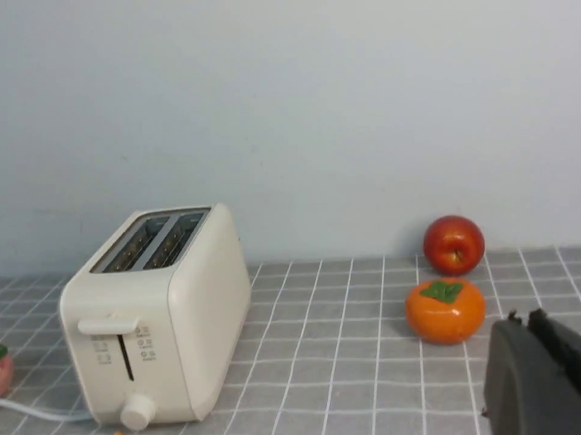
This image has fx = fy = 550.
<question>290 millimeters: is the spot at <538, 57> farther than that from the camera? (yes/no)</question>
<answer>Yes.</answer>
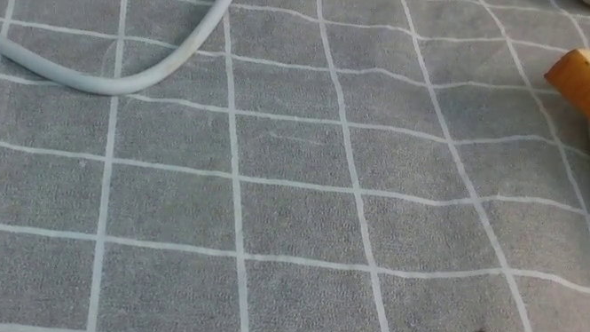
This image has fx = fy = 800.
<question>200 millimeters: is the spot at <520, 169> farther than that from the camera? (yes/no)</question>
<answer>Yes.</answer>
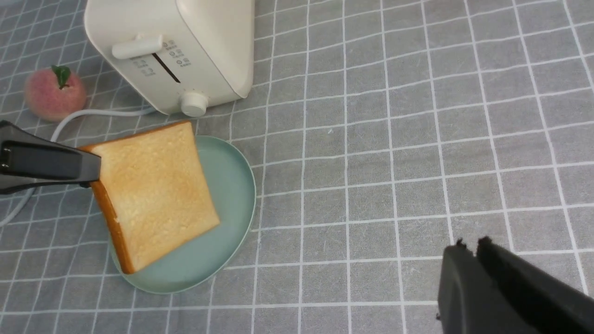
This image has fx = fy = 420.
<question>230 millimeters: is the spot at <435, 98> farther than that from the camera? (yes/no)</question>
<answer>Yes.</answer>
